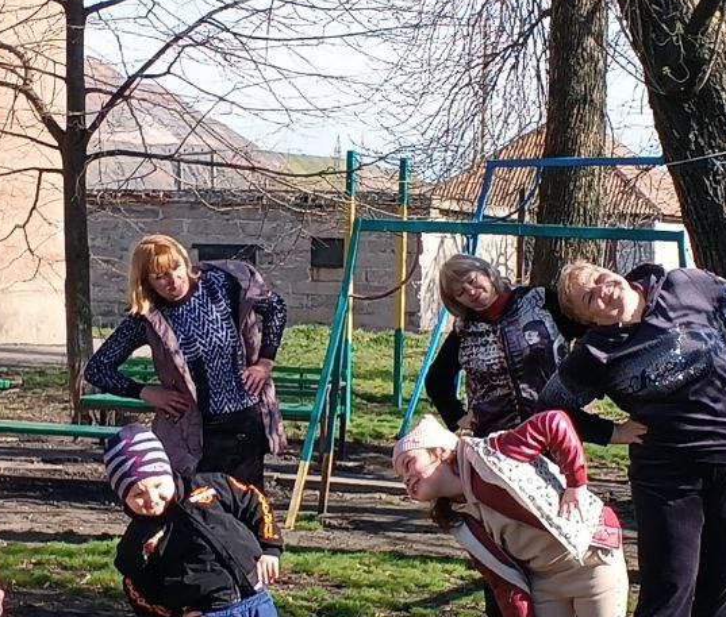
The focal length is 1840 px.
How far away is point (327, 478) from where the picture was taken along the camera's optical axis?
397 inches

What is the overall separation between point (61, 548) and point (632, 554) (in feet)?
9.36

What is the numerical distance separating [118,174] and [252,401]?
10131mm

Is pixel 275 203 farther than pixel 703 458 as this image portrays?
Yes

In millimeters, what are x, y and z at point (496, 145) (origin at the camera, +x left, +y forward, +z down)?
(-1004, 14103, -1235)

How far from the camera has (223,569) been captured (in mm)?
4813

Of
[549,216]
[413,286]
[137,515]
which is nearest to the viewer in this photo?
[137,515]

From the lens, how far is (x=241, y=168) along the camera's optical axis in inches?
499

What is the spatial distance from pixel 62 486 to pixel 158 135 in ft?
17.4

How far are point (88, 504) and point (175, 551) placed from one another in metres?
5.97

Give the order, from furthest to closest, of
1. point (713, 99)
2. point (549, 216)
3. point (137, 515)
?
point (549, 216) → point (713, 99) → point (137, 515)

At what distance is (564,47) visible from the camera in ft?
40.1

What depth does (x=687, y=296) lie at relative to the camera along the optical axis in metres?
6.04

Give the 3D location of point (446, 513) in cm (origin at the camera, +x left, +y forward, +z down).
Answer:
(-23, 513, 57)

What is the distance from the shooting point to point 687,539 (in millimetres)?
5987

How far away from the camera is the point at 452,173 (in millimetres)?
14424

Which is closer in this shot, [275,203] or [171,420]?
[171,420]

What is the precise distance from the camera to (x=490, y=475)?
4872mm

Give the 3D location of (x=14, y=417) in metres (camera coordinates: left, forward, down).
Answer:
(2.67, 13.97, 0.84)

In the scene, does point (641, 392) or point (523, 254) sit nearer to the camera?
point (641, 392)

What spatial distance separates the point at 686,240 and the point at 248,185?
4379 millimetres

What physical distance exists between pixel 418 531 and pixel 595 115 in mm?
3667

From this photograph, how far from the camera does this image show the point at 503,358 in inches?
255
